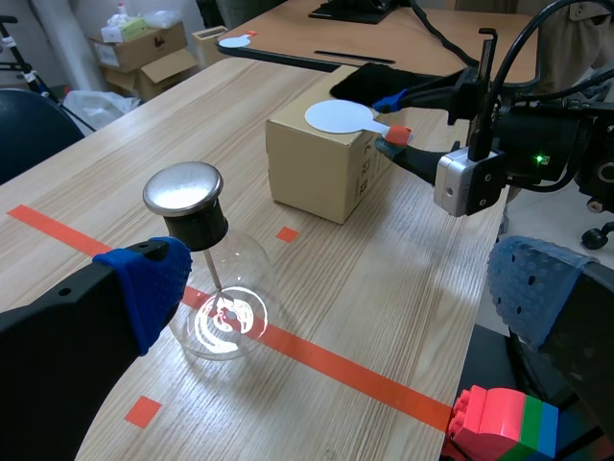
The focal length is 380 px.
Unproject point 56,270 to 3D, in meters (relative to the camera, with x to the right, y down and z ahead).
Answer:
(-0.263, 0.034, 0.385)

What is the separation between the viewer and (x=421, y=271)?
14.90 inches

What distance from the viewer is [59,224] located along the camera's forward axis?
0.435m

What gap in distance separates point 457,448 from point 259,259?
196 mm

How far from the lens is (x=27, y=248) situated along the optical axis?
0.408m

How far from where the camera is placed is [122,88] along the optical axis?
6.856 feet

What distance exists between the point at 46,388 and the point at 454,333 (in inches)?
12.56

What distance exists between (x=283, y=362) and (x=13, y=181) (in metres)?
0.453

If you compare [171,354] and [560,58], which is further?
[560,58]

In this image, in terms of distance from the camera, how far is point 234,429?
0.902 ft

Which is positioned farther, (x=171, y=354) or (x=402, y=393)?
(x=171, y=354)

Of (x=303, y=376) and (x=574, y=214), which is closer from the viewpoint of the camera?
(x=303, y=376)

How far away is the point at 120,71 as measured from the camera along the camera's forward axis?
195.0 centimetres

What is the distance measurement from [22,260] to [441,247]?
17.58 inches

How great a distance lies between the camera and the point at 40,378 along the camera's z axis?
0.064m

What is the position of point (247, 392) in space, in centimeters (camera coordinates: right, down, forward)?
(-5.0, 12.1, 29.5)

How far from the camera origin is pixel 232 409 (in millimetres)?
286
